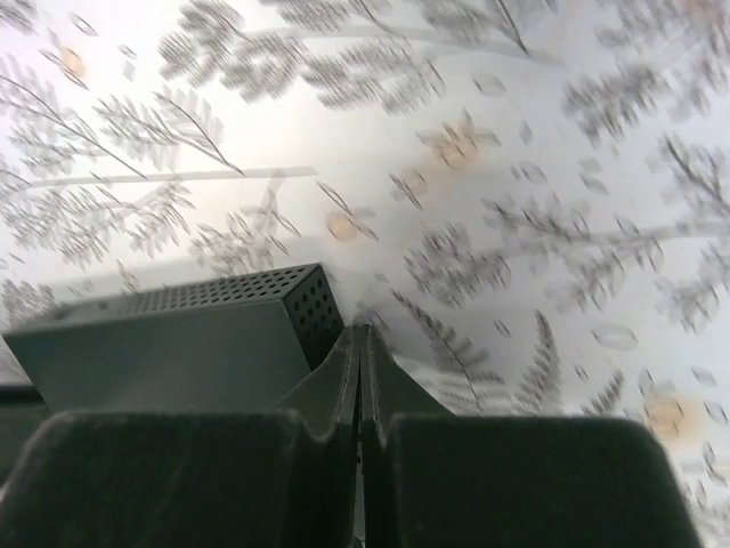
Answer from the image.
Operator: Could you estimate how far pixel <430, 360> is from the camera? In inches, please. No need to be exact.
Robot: ~6 inches
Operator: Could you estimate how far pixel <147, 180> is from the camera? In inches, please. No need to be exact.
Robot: ~6 inches
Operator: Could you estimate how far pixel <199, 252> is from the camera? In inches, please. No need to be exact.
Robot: ~7 inches
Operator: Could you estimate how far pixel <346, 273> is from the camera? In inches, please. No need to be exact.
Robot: ~6 inches
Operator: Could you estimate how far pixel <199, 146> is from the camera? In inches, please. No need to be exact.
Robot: ~6 inches
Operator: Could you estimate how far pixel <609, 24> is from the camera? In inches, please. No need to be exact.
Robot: ~4 inches
